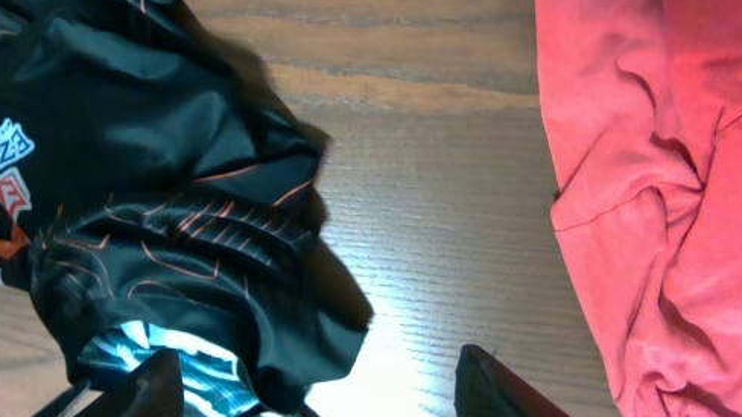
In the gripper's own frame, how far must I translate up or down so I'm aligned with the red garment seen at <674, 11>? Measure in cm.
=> up 6.0 cm
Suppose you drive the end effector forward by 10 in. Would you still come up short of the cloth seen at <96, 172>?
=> no
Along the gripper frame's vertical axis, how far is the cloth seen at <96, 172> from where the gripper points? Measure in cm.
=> down 2.0 cm
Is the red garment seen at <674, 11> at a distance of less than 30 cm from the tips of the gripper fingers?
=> yes
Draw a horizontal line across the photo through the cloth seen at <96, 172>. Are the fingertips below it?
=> yes
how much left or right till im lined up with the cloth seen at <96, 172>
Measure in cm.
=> left 11.7 cm
